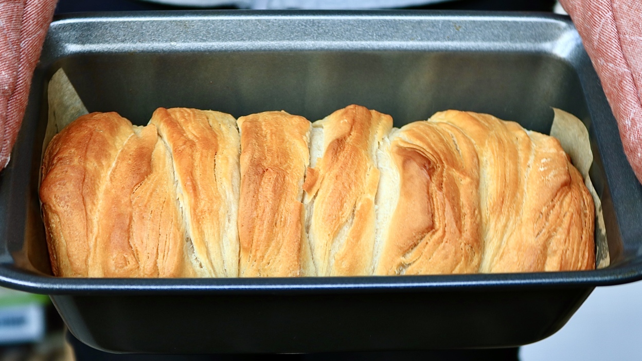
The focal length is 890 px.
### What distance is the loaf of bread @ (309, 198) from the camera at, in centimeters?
Around 37.9 cm.

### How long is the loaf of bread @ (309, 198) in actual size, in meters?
It comes to about 0.235 m.

